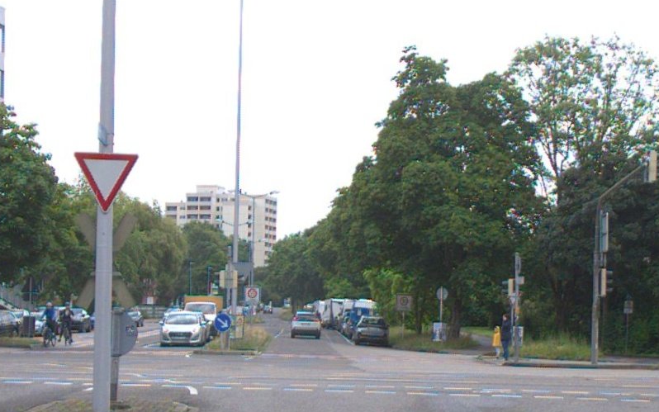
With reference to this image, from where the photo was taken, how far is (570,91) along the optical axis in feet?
226

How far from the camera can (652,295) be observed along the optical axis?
218ft

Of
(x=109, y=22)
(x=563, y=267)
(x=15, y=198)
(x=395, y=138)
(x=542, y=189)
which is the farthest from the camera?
(x=542, y=189)

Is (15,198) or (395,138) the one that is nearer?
(15,198)

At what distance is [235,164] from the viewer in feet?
174

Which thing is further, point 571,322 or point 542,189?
point 542,189

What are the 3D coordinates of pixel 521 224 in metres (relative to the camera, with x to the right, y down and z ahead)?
(9.47, 0.89, 66.30)

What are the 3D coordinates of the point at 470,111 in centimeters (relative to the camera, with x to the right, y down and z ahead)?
(739, -469, 7109)

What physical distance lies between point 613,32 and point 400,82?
1083 cm

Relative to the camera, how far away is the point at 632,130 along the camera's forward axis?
69.5m

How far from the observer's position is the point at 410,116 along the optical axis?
68312 mm

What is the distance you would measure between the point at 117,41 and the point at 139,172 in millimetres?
1701

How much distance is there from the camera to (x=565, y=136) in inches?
2670

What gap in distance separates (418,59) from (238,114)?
17.4 metres

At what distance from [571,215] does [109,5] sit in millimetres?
45895

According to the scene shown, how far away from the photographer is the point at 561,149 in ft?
225

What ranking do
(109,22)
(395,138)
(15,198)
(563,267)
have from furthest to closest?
(395,138)
(563,267)
(15,198)
(109,22)

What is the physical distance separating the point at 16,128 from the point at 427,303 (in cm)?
3264

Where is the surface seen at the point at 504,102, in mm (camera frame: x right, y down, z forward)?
(9015, -5035, 69477)

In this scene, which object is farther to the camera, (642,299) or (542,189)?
(542,189)

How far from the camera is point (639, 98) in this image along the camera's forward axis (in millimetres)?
69258

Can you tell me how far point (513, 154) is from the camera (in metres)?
66.9

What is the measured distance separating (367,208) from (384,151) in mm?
2854
